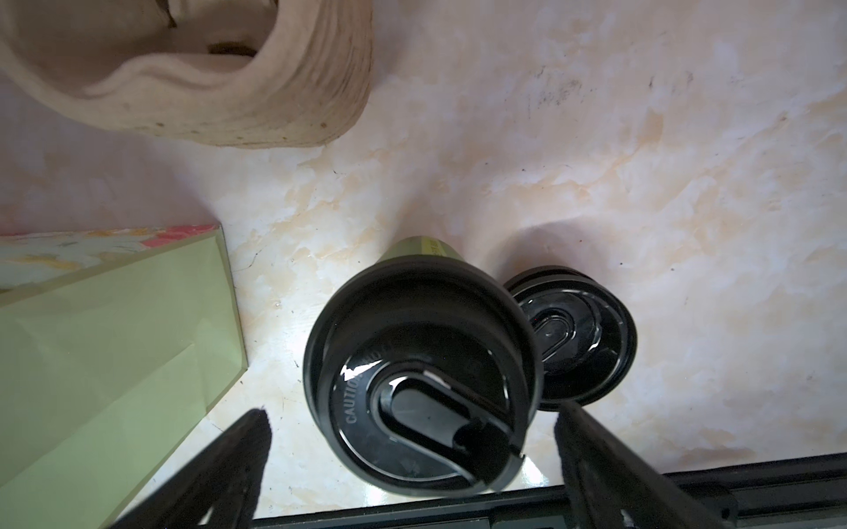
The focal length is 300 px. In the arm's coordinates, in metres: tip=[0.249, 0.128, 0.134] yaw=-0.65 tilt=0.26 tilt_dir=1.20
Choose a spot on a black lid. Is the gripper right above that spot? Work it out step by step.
Black lid: at (421, 364)
Where the gripper would land: (408, 411)
Error right in the picture ≈ 0.004 m
Error up in the picture ≈ 0.016 m
Picture right, in the arm's axes = (cos(yaw), sin(yaw)) = (cos(-0.65), sin(-0.65)) = (0.796, -0.605)
Picture up, in the arm's axes = (-sin(yaw), cos(yaw)) = (0.605, 0.796)
Move = error right × picture right + error up × picture up = 0.004 × (0.796, -0.605) + 0.016 × (0.605, 0.796) = (0.013, 0.010) m
New position = tip + move = (0.249, 0.128) + (0.013, 0.010) = (0.262, 0.138) m
Length of the move = √(0.013² + 0.010²) = 0.016 m
Lined up (within 0.02 m)? 0.016 < 0.02, so yes
